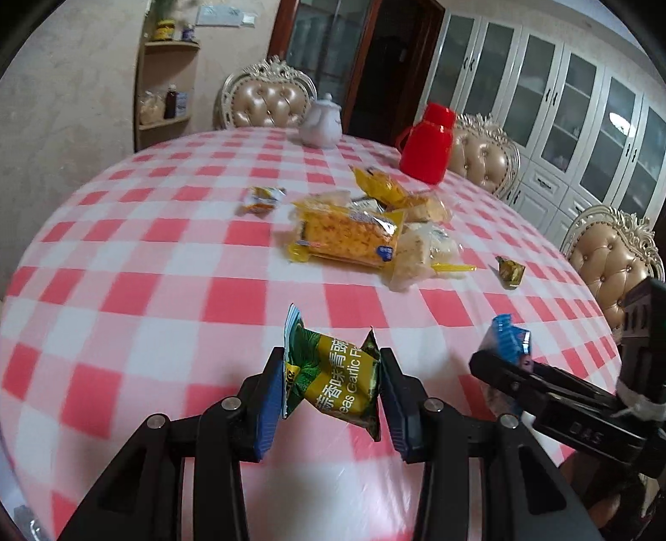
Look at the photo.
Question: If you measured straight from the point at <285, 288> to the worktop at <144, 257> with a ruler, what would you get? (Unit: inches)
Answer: 6.5 inches

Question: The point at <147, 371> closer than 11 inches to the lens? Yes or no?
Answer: Yes

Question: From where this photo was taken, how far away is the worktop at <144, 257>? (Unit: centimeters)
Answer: 23.2 centimeters

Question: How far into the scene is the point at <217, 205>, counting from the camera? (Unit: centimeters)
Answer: 34.3 centimeters

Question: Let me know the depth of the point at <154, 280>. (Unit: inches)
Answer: 8.4 inches

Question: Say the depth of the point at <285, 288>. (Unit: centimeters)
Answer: 24.3 centimeters

